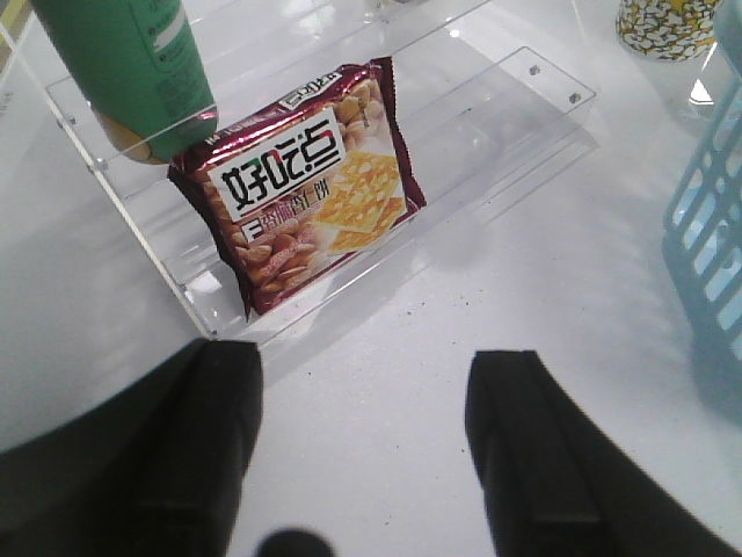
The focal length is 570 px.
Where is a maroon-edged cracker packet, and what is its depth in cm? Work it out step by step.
Pixel: (299, 188)
Edges: (213, 237), (399, 132)
Size in pixels = sqrt((399 - 213)**2 + (237 - 132)**2) = 214 px
Real size ~ 13.5 cm
Depth = focal length * real size / size in pixels = 570 * 13.5 / 214 = 36.0 cm
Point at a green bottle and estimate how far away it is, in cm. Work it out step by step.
Pixel: (128, 51)
Edges: (82, 90), (190, 27)
Size in pixels = sqrt((190 - 82)**2 + (90 - 27)**2) = 125 px
Real size ~ 6.3 cm
Depth = focal length * real size / size in pixels = 570 * 6.3 / 125 = 28.7 cm
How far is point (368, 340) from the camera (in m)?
0.379
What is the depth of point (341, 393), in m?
0.359
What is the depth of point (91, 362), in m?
0.378
